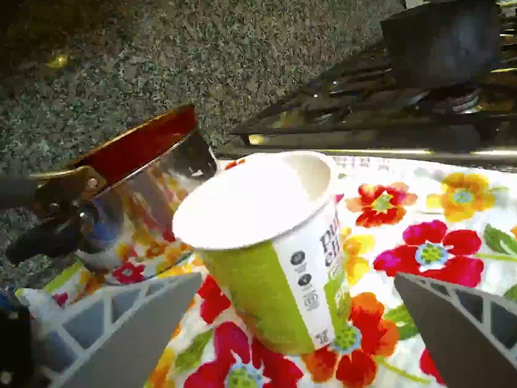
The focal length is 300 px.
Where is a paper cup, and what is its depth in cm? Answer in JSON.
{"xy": [295, 295], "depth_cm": 13.8}
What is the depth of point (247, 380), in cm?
16.4
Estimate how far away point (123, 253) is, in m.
0.268
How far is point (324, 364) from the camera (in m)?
0.159
